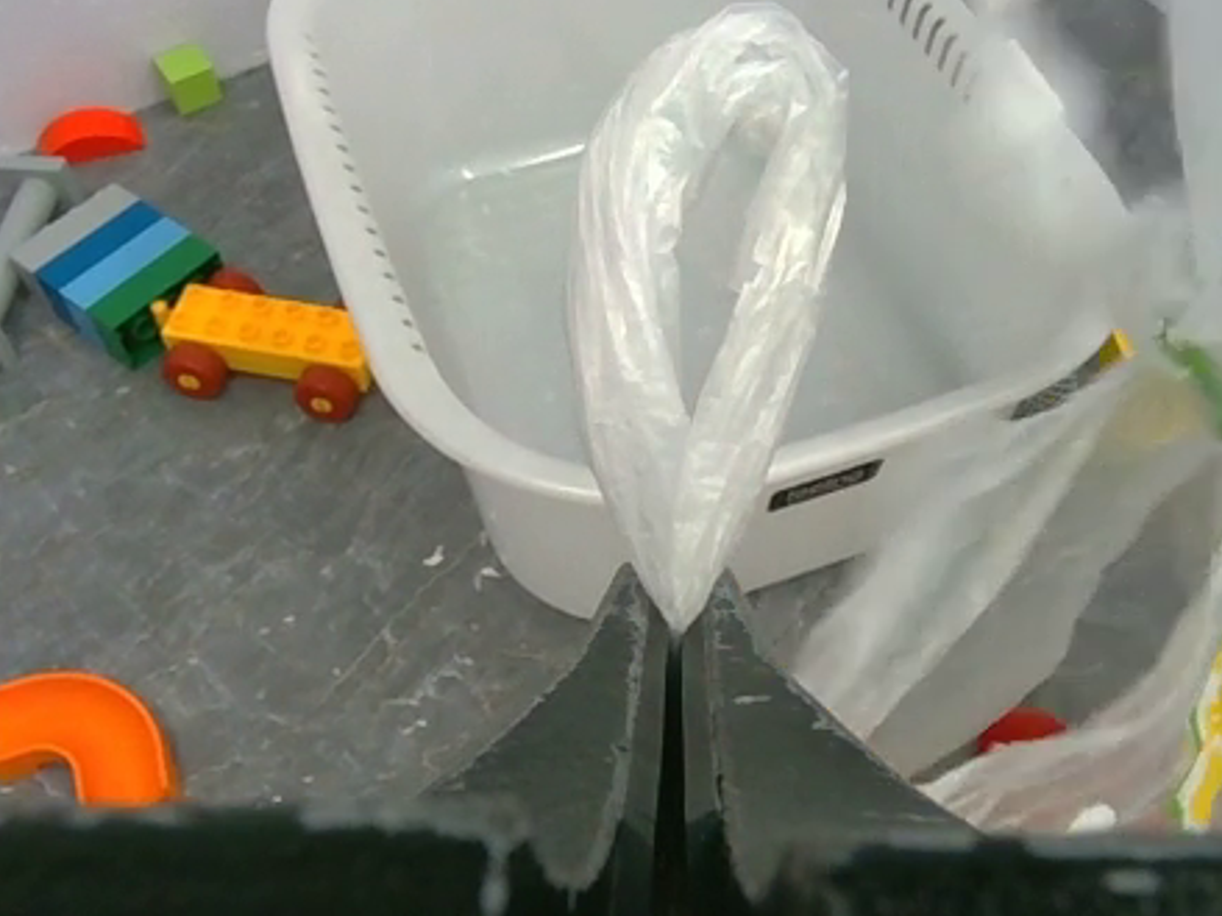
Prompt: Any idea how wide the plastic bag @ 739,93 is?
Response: ~2.5 cm

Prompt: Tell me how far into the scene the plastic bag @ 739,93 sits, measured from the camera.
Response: ~11.8 cm

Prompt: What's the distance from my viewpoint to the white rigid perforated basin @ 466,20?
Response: ~59.3 cm

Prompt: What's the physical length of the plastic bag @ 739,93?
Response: ~5.8 cm

